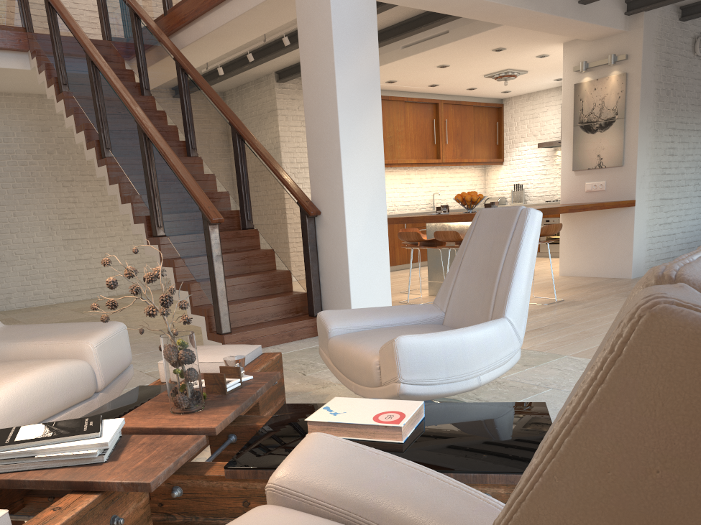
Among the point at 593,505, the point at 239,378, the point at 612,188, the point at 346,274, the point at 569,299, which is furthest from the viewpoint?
the point at 612,188

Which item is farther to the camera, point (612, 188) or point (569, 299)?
point (612, 188)

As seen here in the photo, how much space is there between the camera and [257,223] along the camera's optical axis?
607cm

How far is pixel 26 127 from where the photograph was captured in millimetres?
9044

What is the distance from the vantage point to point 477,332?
8.72 ft

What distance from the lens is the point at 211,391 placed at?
2366 mm

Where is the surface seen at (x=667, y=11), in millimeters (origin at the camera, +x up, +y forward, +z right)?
(2791, 7738, 3594)

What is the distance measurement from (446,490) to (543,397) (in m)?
2.31

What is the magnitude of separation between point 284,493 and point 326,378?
8.82 ft

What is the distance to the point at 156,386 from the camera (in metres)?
2.81

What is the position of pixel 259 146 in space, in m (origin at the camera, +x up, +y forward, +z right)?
(1.01, 5.87, -0.82)

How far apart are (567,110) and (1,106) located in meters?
7.38

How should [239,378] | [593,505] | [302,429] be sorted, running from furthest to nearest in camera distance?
[239,378] > [302,429] > [593,505]

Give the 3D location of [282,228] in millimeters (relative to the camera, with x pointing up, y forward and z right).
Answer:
(291, 5737, -610)

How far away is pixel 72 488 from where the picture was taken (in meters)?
1.60

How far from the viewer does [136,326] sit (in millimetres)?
6603

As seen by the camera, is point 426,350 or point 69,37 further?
point 69,37

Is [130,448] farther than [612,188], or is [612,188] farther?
[612,188]

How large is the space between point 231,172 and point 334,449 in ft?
17.2

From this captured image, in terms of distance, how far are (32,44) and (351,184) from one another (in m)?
4.81

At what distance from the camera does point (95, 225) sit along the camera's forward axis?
9586 mm

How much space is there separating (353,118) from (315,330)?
67.8 inches

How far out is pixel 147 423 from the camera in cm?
205
